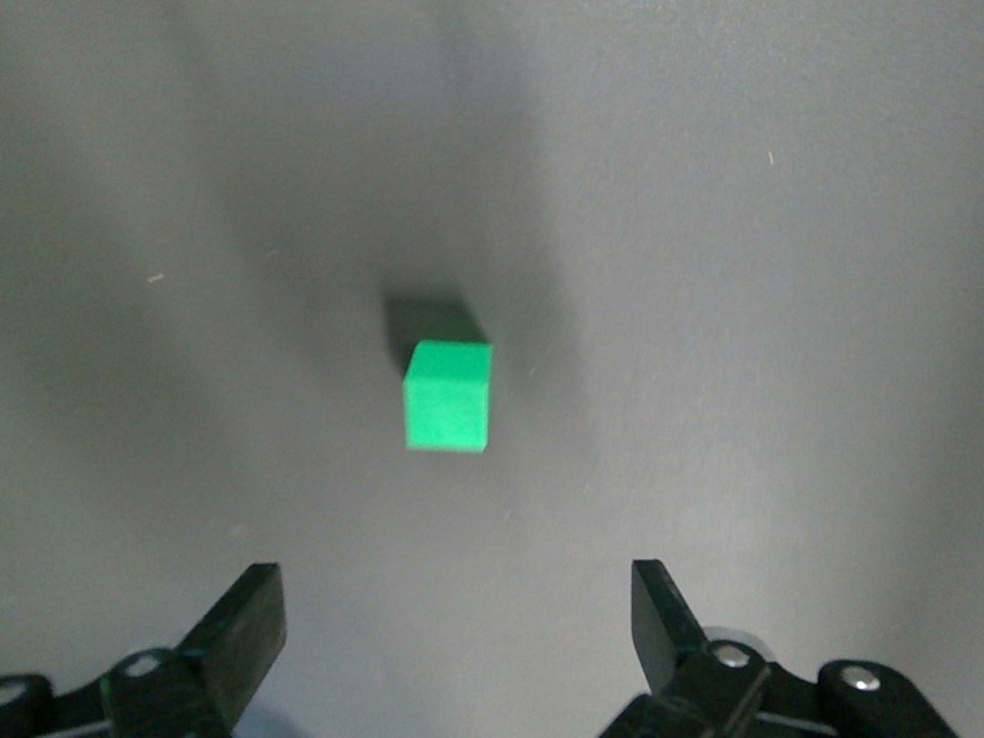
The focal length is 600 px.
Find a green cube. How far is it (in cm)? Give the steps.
Pixel: (449, 375)
Opposite edges: (444, 449), (448, 341)
Apparent size = √((448 − 444)² + (449 − 341)²) = 108 px
Physical size ≈ 4.9 cm
Depth = focal length × physical size ÷ apparent size = 600 × 4.9 ÷ 108 = 27.2 cm
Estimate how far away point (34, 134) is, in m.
0.236
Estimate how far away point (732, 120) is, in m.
0.222
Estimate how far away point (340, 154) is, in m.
0.235
